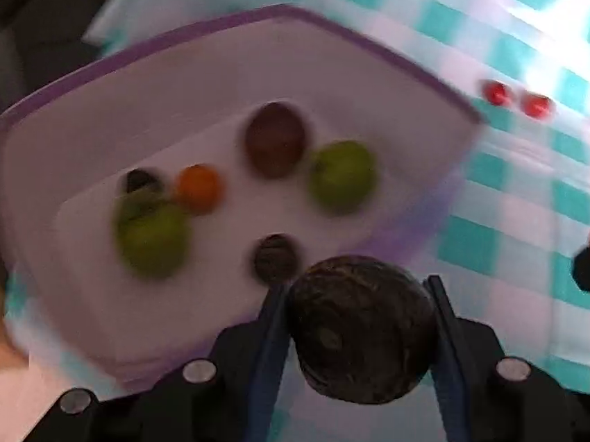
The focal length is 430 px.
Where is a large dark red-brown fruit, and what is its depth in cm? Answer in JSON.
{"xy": [361, 322], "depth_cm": 9.4}
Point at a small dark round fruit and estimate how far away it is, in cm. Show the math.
Location: (277, 253)
Opposite edges: (251, 263), (298, 254)
Apparent span = √((298 − 251)² + (263 − 254)²) = 48 px
True span ≈ 3.8 cm
Depth = focal length × true span / apparent span = 430 × 3.8 / 48 = 34.0 cm
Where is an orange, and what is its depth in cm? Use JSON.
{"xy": [200, 187], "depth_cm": 33.8}
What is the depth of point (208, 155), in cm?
40.3
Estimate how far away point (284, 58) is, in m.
0.45
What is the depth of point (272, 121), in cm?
36.7
